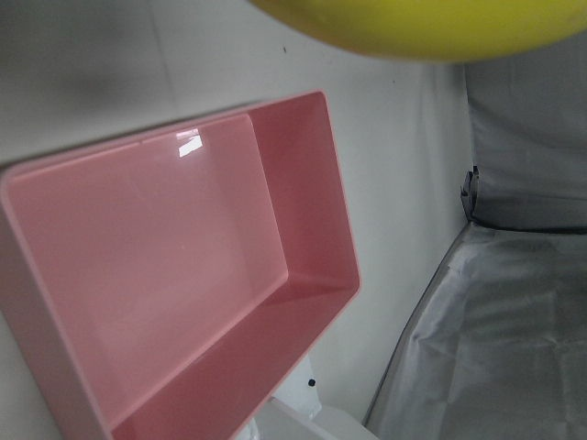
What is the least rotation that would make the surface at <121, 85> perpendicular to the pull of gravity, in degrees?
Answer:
0°
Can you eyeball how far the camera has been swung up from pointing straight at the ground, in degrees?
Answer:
57°
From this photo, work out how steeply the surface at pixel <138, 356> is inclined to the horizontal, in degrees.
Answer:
1°
